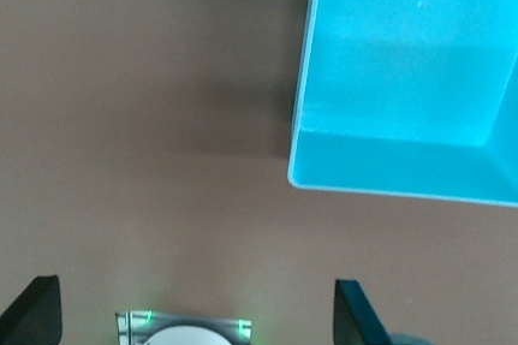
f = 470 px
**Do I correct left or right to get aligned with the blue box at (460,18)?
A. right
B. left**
A. right

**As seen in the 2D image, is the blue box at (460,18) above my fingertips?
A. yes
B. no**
A. yes

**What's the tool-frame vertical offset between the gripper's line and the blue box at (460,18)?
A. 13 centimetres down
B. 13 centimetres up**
B. 13 centimetres up

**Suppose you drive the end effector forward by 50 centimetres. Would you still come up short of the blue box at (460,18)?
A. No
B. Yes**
A. No

